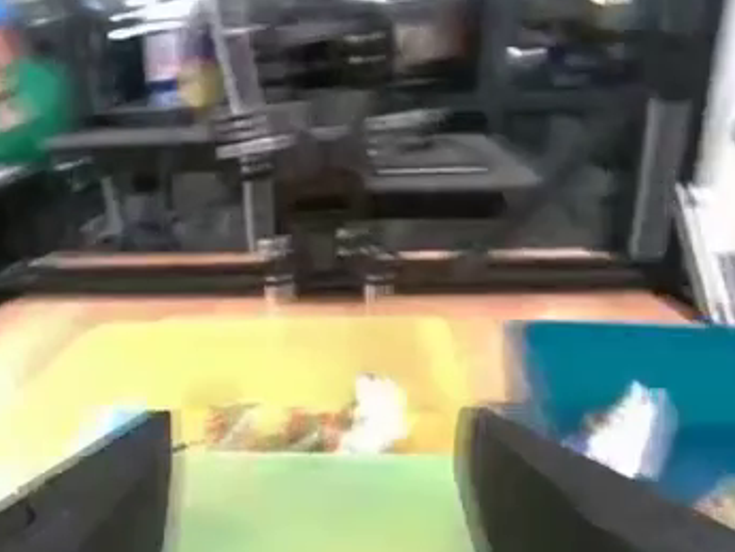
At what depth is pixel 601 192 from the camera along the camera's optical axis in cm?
84.3

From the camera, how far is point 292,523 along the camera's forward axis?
315 millimetres

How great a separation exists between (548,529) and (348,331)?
40.2 cm

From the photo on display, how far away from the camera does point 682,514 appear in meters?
0.074

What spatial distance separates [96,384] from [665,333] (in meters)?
0.383

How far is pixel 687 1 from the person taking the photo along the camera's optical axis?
733mm

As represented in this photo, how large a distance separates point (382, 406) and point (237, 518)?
0.474 feet

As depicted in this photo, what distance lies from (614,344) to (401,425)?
0.152m

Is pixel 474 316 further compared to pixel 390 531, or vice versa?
pixel 474 316

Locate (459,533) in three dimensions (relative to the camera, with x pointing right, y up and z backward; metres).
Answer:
(0.040, -0.116, -0.314)

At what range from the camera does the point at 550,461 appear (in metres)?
0.087

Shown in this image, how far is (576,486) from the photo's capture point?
7.9 centimetres

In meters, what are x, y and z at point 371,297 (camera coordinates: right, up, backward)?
(0.001, -0.024, -0.752)

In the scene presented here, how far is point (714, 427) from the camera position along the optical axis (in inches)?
19.27

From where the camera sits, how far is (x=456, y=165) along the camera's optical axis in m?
1.173

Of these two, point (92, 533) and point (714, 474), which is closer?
point (92, 533)

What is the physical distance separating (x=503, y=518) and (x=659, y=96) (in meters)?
0.751

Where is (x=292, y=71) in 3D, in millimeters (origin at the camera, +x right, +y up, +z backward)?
(-63, 166, -571)

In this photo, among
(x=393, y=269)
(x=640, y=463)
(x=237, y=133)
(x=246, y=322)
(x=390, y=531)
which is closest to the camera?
(x=390, y=531)

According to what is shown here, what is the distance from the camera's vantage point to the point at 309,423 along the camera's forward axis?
0.433 meters

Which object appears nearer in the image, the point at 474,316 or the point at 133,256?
the point at 474,316

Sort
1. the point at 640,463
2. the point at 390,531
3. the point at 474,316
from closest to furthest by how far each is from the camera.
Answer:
the point at 390,531, the point at 640,463, the point at 474,316

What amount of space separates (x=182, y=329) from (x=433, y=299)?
1.135ft
